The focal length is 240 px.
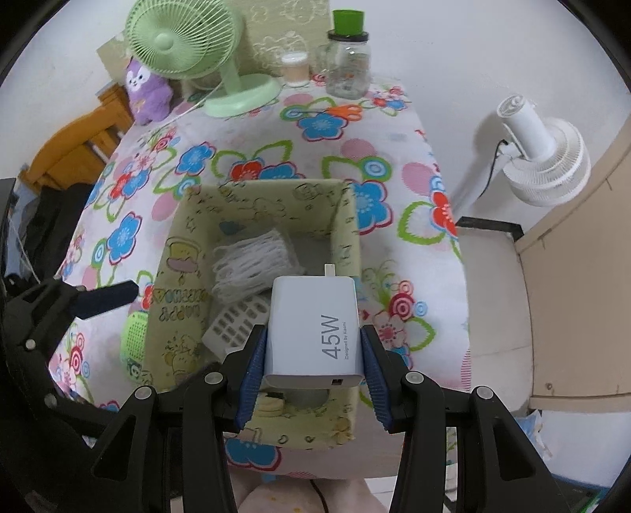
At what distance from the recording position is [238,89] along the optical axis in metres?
0.39

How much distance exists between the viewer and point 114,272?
0.940 ft

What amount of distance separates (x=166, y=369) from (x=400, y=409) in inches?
7.24

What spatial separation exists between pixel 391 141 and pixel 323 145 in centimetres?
10.9

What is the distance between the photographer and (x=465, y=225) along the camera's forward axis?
1050 millimetres

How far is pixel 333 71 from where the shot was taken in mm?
333

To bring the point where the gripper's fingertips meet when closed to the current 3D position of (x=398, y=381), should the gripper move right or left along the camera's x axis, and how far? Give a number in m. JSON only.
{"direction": "right", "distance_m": 0.028}

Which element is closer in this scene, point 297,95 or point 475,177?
point 297,95

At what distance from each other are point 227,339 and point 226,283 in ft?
0.18

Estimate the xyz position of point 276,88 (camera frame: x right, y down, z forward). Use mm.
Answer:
(-77, -377, 398)

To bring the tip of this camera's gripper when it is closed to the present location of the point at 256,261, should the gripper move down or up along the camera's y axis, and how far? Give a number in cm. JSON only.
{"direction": "up", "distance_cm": 4.4}

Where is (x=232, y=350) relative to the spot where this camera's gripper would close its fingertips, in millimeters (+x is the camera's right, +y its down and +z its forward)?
(-77, 38, 81)

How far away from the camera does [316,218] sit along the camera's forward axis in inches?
8.88

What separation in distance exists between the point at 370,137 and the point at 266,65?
0.35 m

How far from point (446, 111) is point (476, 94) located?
111 mm

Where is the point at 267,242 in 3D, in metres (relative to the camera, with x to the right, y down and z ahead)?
(-0.042, -0.025, 0.218)

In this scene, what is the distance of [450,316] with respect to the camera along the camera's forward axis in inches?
9.34

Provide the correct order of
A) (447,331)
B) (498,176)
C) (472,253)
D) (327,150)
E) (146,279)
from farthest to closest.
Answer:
(472,253)
(498,176)
(327,150)
(146,279)
(447,331)

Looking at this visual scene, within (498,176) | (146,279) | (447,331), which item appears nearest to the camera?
(447,331)

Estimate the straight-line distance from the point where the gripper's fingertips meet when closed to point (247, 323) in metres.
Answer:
0.11

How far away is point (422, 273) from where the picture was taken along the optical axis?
25.6 centimetres

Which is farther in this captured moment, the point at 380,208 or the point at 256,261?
the point at 380,208

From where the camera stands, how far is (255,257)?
8.52 inches

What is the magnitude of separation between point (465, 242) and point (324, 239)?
1.08 meters

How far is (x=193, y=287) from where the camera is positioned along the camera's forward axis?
209mm

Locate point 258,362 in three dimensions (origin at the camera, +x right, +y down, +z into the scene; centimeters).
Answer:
(-2.3, 3.9, 9.7)

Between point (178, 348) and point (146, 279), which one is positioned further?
point (146, 279)
